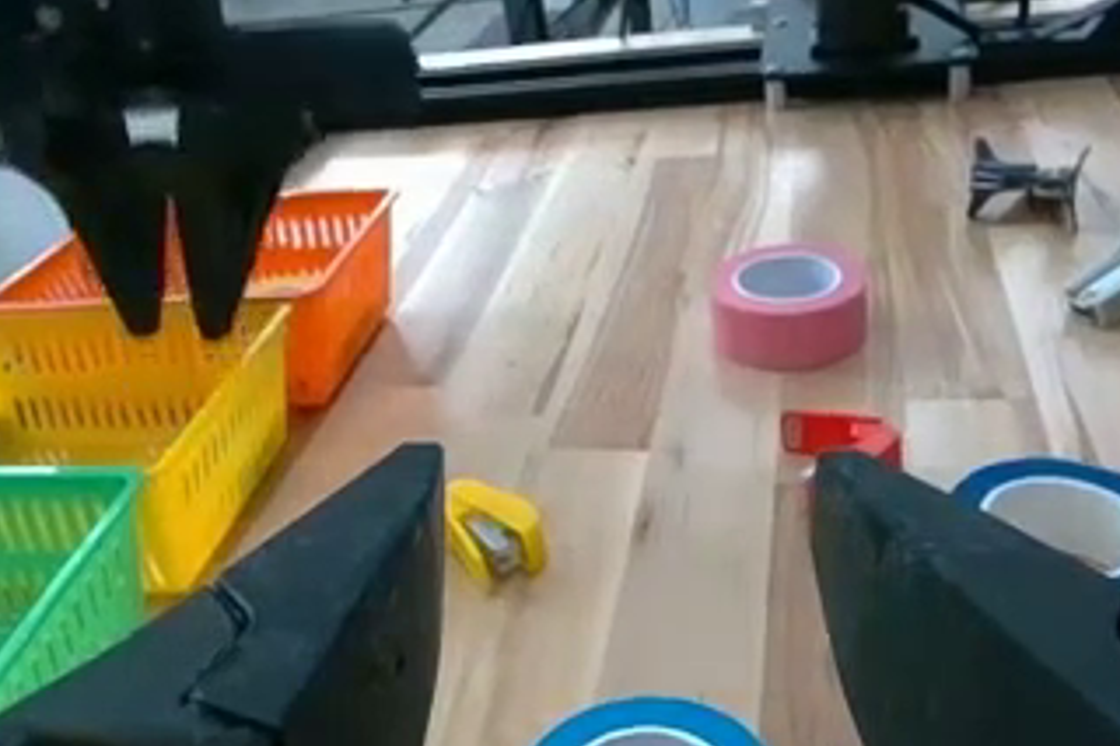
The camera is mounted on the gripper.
* **the pink roll @ (789, 288) - width:** 5.8 centimeters.
* **the orange basket @ (348, 271) range from camera:** 47.2 centimeters.
